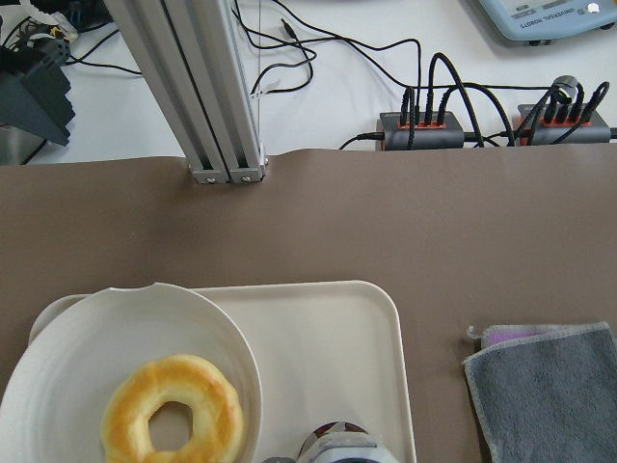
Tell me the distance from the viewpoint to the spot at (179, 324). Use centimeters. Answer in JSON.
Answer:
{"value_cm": 37.1}
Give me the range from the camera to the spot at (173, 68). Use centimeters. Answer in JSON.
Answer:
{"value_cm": 28.9}
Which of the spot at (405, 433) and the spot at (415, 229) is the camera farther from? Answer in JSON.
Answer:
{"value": "spot at (415, 229)"}
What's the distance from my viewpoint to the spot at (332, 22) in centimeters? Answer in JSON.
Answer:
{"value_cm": 63.2}
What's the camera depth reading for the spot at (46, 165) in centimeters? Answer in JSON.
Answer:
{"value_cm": 43.8}
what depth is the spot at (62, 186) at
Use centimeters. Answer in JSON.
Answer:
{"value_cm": 43.0}
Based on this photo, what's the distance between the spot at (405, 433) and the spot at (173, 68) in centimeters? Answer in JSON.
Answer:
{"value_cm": 31.1}
